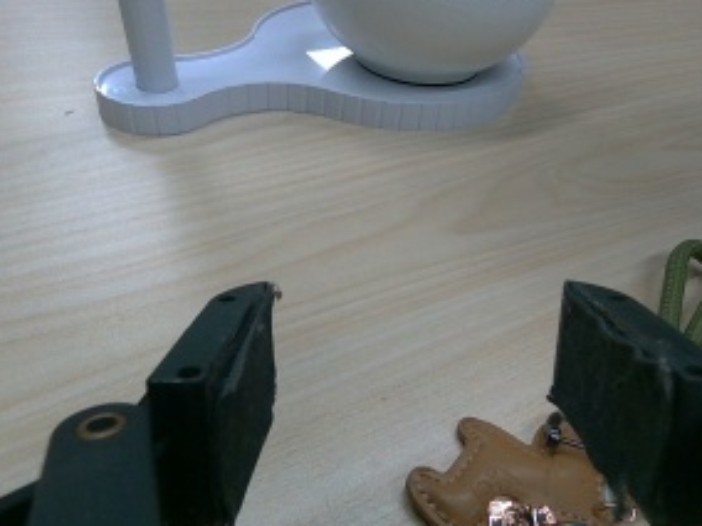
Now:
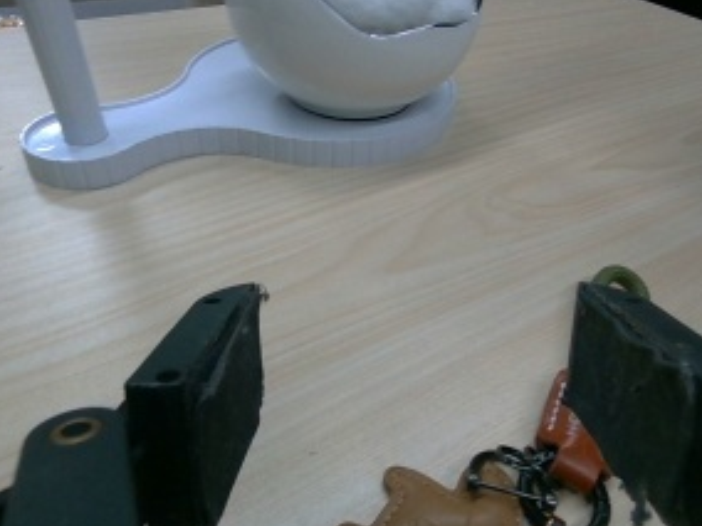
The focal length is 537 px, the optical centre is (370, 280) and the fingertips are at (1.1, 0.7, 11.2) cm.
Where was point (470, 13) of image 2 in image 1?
out of view
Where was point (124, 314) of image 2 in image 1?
[194, 254]
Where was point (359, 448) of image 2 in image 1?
[432, 397]
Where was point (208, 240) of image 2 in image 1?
[276, 191]
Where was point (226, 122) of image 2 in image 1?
[295, 78]
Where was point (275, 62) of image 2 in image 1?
[348, 21]
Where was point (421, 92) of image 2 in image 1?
[493, 60]
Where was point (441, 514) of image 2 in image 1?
[519, 467]
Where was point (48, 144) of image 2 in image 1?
[121, 88]
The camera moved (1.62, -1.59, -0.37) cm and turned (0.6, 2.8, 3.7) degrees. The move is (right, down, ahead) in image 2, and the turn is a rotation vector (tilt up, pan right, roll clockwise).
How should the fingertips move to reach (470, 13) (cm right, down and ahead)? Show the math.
Match in image 1: out of view, so can't triangulate
Depth ≈ 26.1 cm
Right of the camera = (x - centre x) · depth / focal length = (470 - 370) · 26.1 / 537 = 4.9 cm
Down from the camera = (y - centre y) · depth / focal length = (13 - 280) · 26.1 / 537 = -13.0 cm
From the fingertips = (right, down, depth) - fingertips = (4.9, -13.0, 26.1) - (1.1, 0.7, 11.2) = (3.8, -13.7, 14.9) cm
Between the fingers? no
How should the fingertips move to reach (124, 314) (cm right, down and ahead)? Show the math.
Match in image 1: (194, 254)
Lens distortion: small
With the camera's turn undone = (194, 254) rotated by (-0.6, -2.8, -3.7) degrees = (163, 272)
Disparity in y = 272 - 314 = -42 px
Pixels from centre = 272 - 280 = -8 px
Depth = (focal length · move down - pixels from centre · move ahead) / disparity = (537 · (-1.59) - (-8) · (-0.37)) / (-42) = (-853.83 - 2.96) / (-42) = -856.79 / (-42) = 20.4 cm
Right of the camera = (x - centre x) · depth / focal length = (124 - 370) · 20.4 / 537 = -9.3 cm
Down from the camera = (y - centre y) · depth / focal length = (314 - 280) · 20.4 / 537 = 1.3 cm
From the fingertips = (right, down, depth) - fingertips = (-9.3, 1.3, 20.4) - (1.1, 0.7, 11.2) = (-10.4, 0.6, 9.2) cm
Between the fingers? no
